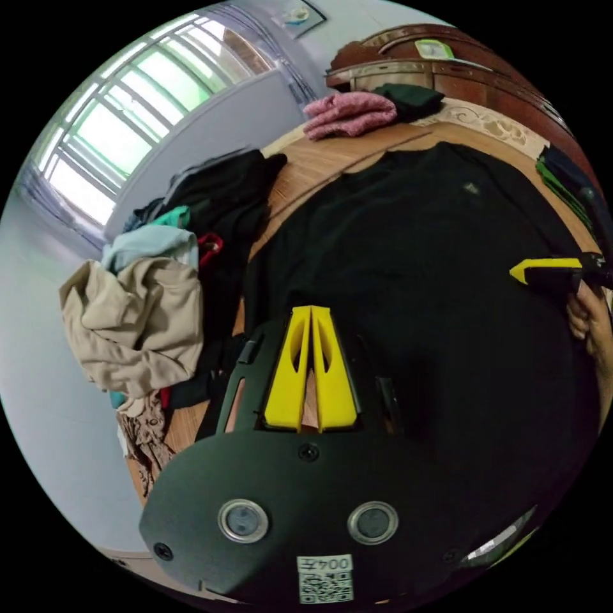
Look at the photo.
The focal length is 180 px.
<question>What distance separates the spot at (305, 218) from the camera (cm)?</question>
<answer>about 38.0 cm</answer>
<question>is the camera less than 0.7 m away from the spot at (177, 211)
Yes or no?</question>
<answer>yes</answer>
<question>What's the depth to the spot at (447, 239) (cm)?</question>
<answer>about 22.7 cm</answer>
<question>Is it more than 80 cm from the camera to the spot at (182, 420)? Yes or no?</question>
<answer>no</answer>
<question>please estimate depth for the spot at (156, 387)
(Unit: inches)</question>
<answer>about 13.3 in</answer>
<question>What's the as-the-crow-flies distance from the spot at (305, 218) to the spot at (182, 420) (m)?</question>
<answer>about 0.609 m</answer>
